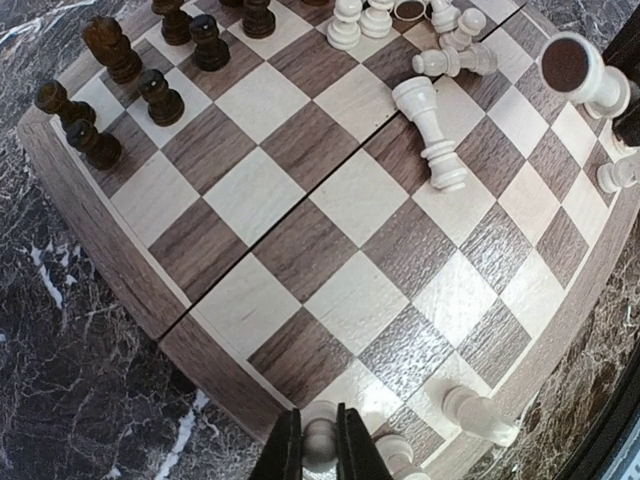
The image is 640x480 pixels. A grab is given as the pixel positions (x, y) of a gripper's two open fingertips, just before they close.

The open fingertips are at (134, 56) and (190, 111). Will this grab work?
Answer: No

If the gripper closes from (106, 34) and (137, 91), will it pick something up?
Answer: Yes

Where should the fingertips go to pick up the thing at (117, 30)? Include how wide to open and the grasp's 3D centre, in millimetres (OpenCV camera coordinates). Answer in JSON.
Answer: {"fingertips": [[91, 86], [151, 35]], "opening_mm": 36, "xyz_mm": [-87, -83, 126]}

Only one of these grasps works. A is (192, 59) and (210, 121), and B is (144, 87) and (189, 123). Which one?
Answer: B

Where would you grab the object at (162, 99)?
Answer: [[139, 136], [194, 78]]

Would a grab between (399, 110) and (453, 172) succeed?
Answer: No

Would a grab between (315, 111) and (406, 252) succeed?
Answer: No

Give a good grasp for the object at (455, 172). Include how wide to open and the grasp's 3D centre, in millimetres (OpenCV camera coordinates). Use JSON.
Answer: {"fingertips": [[391, 152], [458, 131]], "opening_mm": 34, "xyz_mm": [48, -42, 134]}

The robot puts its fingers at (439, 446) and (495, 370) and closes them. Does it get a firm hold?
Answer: Yes

